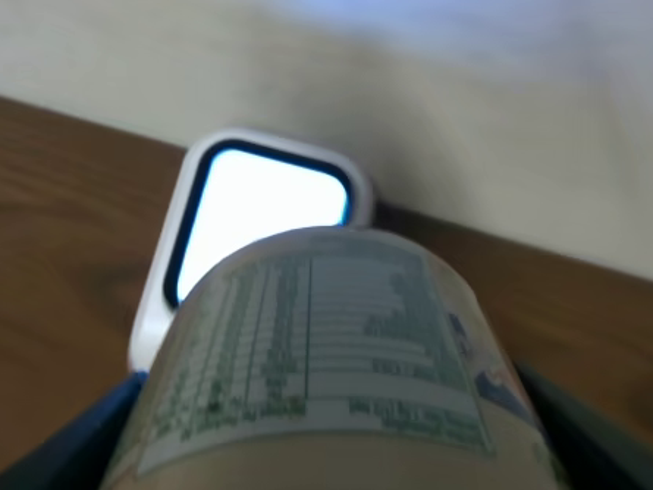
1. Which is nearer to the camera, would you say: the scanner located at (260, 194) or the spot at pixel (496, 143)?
scanner located at (260, 194)
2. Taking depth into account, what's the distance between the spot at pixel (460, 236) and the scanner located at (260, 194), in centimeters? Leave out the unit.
16.8
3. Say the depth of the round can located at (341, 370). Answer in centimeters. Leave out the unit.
6.2
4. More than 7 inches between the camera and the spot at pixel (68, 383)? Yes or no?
yes
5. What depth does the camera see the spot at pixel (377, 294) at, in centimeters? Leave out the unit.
7.6
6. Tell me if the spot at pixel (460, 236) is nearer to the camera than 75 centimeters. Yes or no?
yes
